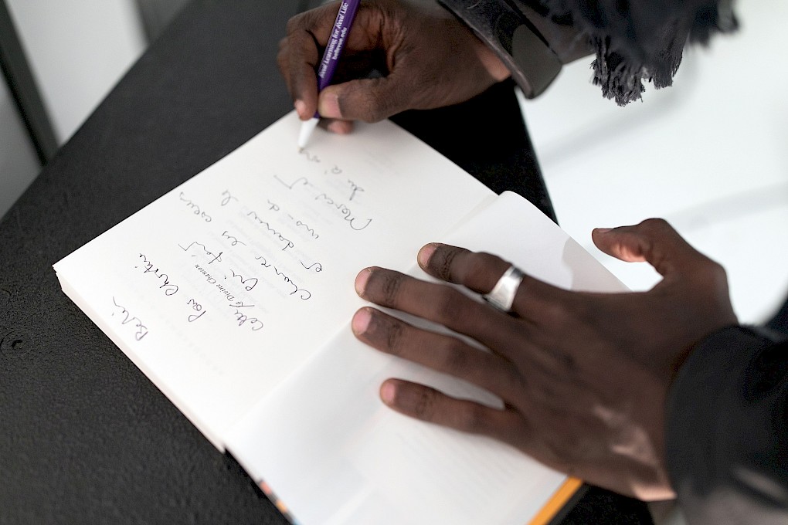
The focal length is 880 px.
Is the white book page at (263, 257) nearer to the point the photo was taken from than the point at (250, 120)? yes
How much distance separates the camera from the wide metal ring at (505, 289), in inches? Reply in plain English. Roughly 17 inches from the viewpoint.
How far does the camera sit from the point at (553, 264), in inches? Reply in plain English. Looks like 18 inches.
